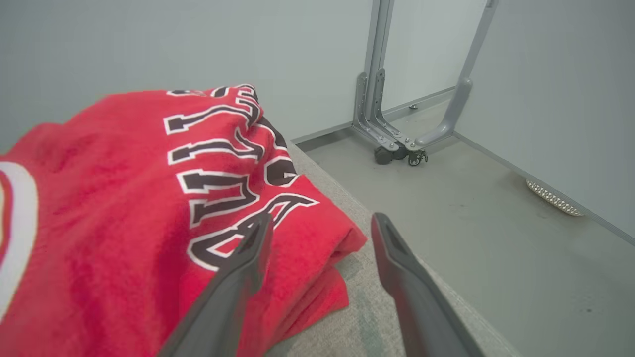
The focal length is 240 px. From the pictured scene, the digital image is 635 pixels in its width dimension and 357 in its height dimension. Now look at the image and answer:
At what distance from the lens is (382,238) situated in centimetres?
8.9

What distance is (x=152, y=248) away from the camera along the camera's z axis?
9.2 cm

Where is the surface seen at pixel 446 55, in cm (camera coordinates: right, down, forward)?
(51.7, -55.1, 93.2)

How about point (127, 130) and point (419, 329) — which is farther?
point (127, 130)

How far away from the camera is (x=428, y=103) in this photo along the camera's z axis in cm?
109.7

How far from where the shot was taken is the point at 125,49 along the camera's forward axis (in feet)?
1.48

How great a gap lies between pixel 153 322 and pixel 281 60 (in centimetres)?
66.2

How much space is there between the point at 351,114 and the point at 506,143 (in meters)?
0.48

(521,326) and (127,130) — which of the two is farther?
(521,326)

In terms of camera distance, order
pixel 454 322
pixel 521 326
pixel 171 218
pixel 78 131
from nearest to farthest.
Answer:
1. pixel 454 322
2. pixel 171 218
3. pixel 78 131
4. pixel 521 326

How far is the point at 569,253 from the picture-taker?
2.033 ft

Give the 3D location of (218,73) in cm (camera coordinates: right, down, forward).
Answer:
(-22.0, -28.4, 56.0)

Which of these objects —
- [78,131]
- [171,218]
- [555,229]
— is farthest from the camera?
[555,229]

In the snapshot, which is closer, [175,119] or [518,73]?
[175,119]

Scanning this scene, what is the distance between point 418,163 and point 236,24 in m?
0.68

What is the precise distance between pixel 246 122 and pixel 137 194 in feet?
0.22

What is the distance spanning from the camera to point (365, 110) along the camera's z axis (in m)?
0.86

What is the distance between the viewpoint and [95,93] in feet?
1.53

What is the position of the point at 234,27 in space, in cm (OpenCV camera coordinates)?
(-17.1, -36.7, 52.4)

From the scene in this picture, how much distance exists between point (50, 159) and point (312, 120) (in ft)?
2.35

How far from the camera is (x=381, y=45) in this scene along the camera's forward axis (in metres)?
0.72

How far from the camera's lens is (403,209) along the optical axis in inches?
28.13

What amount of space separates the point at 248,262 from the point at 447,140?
106.9 cm
